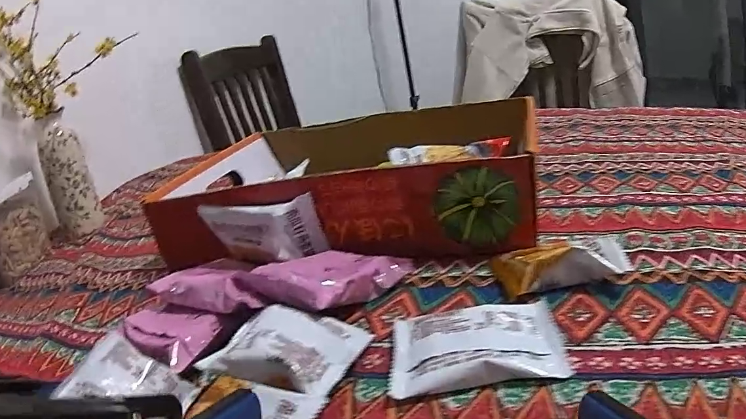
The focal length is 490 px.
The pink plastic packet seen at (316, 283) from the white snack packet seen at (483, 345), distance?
The 3D distance between the pink plastic packet seen at (316, 283) and the white snack packet seen at (483, 345) comes to 0.099 meters.
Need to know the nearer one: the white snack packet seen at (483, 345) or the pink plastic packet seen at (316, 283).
Comparing the white snack packet seen at (483, 345) with the pink plastic packet seen at (316, 283), the nearer to the camera is the white snack packet.
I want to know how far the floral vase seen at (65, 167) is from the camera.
The floral vase seen at (65, 167) sits 0.539 meters from the camera.
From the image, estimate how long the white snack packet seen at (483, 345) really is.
In the real world, the longest dimension of the white snack packet seen at (483, 345) is about 0.085 meters.
